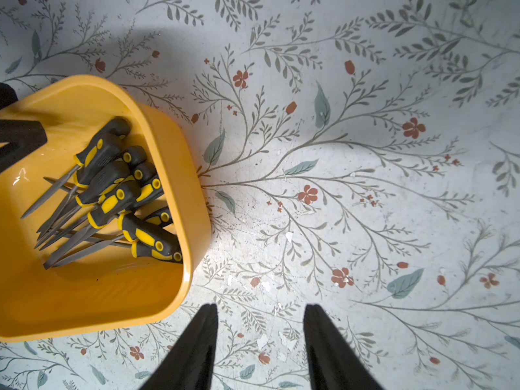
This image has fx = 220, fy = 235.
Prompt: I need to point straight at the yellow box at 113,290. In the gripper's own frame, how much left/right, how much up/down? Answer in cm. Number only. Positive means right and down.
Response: [-14.7, 8.8]

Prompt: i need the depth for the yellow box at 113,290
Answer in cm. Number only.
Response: 21.2

